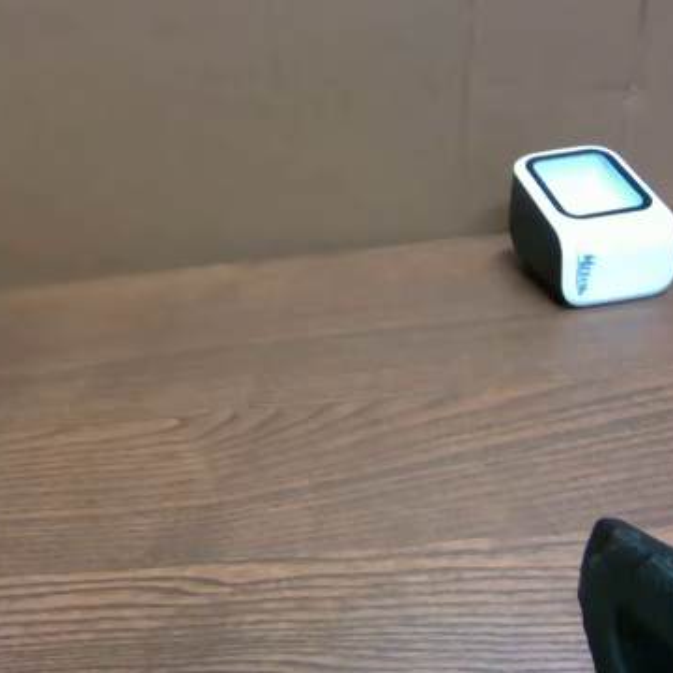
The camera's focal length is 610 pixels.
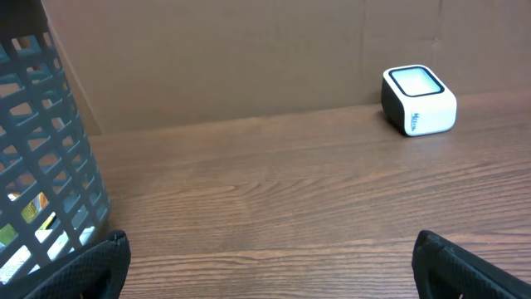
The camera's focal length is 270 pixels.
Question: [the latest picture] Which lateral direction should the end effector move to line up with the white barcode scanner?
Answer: right

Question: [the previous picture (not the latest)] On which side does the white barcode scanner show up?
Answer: right

